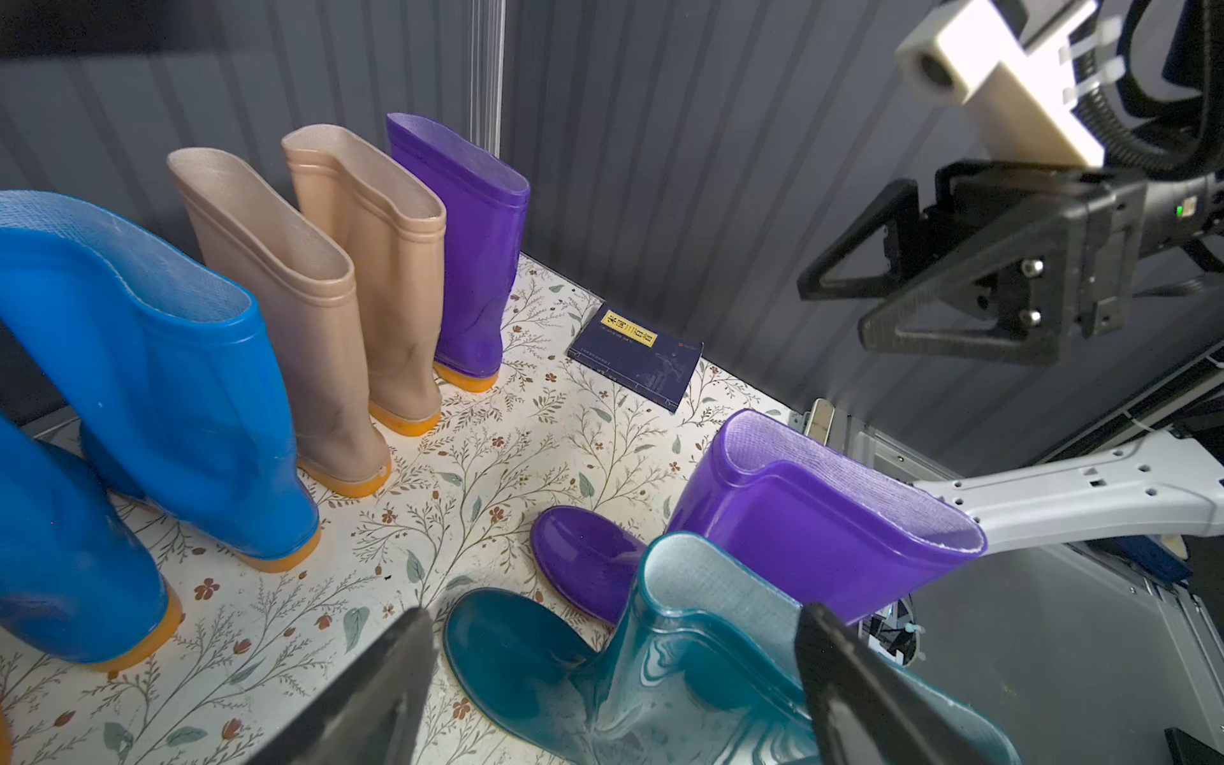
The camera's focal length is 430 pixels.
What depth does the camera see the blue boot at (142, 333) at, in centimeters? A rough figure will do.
23 cm.
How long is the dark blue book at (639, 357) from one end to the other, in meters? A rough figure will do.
0.18 m.
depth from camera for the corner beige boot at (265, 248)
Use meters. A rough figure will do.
0.26 m.
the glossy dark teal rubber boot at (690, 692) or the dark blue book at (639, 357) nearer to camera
The glossy dark teal rubber boot.
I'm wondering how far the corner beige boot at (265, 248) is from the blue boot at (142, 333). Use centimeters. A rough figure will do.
7 cm.
